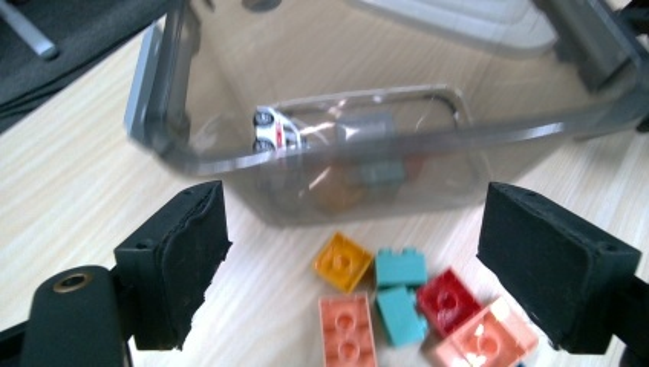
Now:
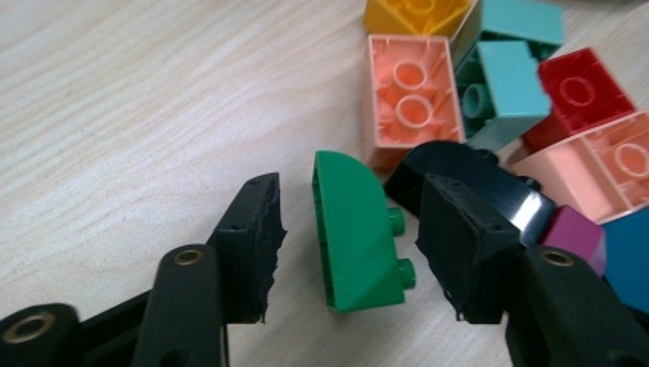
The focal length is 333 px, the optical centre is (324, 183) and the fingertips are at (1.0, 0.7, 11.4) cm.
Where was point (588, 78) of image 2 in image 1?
[453, 290]
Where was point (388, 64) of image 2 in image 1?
[331, 315]
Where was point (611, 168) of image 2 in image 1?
[476, 355]
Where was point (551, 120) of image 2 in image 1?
[434, 327]
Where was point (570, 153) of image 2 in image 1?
[450, 349]
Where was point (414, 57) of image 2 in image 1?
[346, 307]
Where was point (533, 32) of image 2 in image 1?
[408, 276]
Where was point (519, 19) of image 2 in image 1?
[398, 269]
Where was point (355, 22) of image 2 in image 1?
[307, 267]
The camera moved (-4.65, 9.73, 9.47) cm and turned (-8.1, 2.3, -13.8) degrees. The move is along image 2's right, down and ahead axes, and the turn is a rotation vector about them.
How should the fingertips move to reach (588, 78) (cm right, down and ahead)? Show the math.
Same point in image 1: (453, 290)
Lens distortion: small
With the camera's turn undone = (453, 290) rotated by (8.1, -2.3, 13.8) degrees = (411, 264)
Disparity in y = 264 - 78 = 186 px
Pixels from centre = 264 - 183 = 81 px
Depth = (focal length · move down - pixels from centre · move ahead) / disparity = (333 · 9.73 - 81 · 9.47) / 186 = (3240.09 - 767.07) / 186 = 2473.02 / 186 = 13.3 cm
Right of the camera ≈ 10.7 cm
Down from the camera ≈ -4.3 cm
From the fingertips = (right, down, depth) - fingertips = (10.7, -4.3, 13.3) - (1.0, 0.7, 11.4) = (9.7, -5.0, 1.9) cm
If I closed now, would that point be between the fingertips? no
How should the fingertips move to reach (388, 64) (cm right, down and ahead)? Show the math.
Same point in image 1: (331, 315)
Lens distortion: small
With the camera's turn undone = (331, 315) rotated by (8.1, -2.3, 13.8) degrees = (293, 260)
Disparity in y = 260 - 64 = 196 px
Pixels from centre = 260 - 183 = 77 px
Depth = (focal length · move down - pixels from centre · move ahead) / disparity = (333 · 9.73 - 77 · 9.47) / 196 = (3240.09 - 729.19) / 196 = 2510.9 / 196 = 12.8 cm
Right of the camera = (x - centre x) · depth / focal length = (388 - 324) · 12.8 / 333 = 2.5 cm
Down from the camera = (y - centre y) · depth / focal length = (64 - 183) · 12.8 / 333 = -4.6 cm
From the fingertips = (right, down, depth) - fingertips = (2.5, -4.6, 12.8) - (1.0, 0.7, 11.4) = (1.5, -5.3, 1.4) cm
If I closed now, would that point be between the fingertips? no
